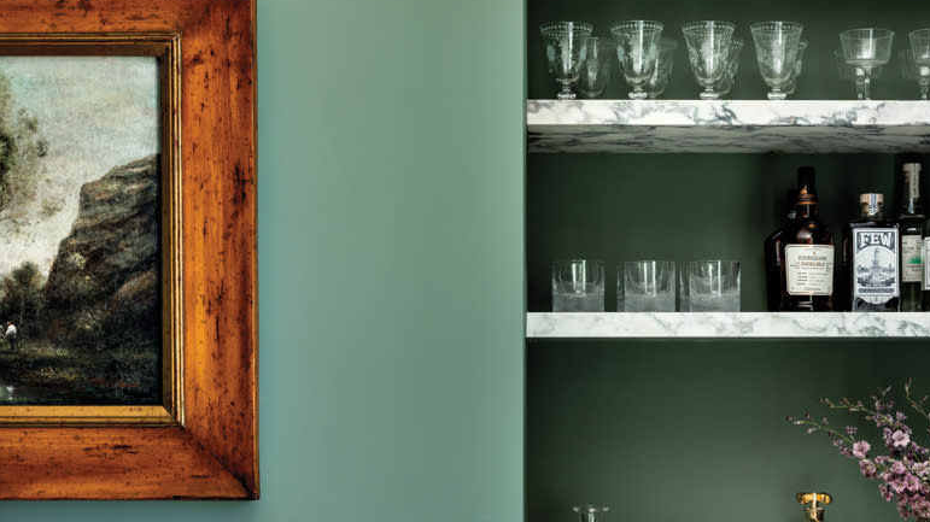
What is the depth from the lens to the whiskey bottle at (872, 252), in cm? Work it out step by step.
Edges: (873, 192), (873, 312)
True span across the line of sight ≈ 21.3 cm
Apparent span = 312 - 192 = 120 px
Focal length ≈ 1320 px
Depth = focal length * true span / apparent span = 1320 * 21.3 / 120 = 234.3 cm
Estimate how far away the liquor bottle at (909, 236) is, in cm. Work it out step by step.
Edges: (911, 160), (911, 311)
True span across the line of sight ≈ 27.5 cm
Apparent span = 311 - 160 = 151 px
Depth = focal length * true span / apparent span = 1320 * 27.5 / 151 = 240.4 cm
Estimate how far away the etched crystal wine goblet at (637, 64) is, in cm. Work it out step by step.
Edges: (637, 19), (637, 98)
True span across the line of sight ≈ 13.6 cm
Apparent span = 98 - 19 = 79 px
Depth = focal length * true span / apparent span = 1320 * 13.6 / 79 = 227.2 cm
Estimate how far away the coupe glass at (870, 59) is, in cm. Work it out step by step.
Edges: (866, 27), (866, 99)
True span across the line of sight ≈ 12.7 cm
Apparent span = 99 - 27 = 72 px
Depth = focal length * true span / apparent span = 1320 * 12.7 / 72 = 232.8 cm
